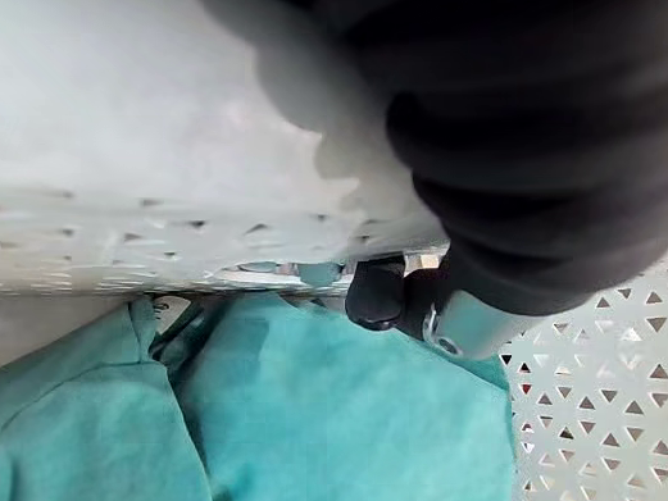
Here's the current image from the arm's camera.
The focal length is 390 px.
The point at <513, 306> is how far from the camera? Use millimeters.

81 millimeters.

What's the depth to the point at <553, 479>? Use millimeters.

183 millimeters.

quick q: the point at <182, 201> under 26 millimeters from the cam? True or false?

False.

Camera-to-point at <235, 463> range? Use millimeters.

132 millimeters.

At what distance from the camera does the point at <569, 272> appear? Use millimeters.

64 millimeters.

